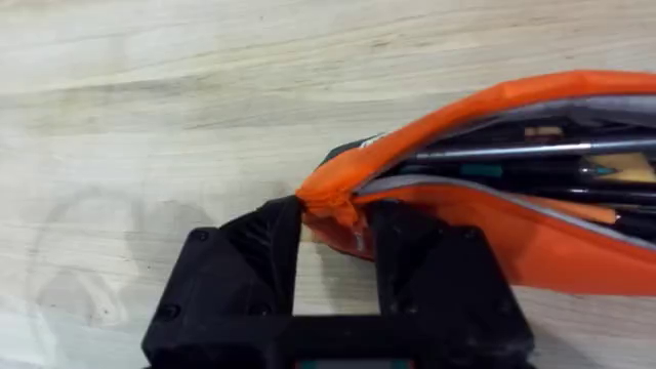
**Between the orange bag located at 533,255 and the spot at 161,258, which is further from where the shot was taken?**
The spot at 161,258 is the farther one.

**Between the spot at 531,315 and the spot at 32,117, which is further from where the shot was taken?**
The spot at 32,117 is the farther one.

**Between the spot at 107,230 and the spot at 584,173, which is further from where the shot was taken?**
The spot at 107,230 is the farther one.

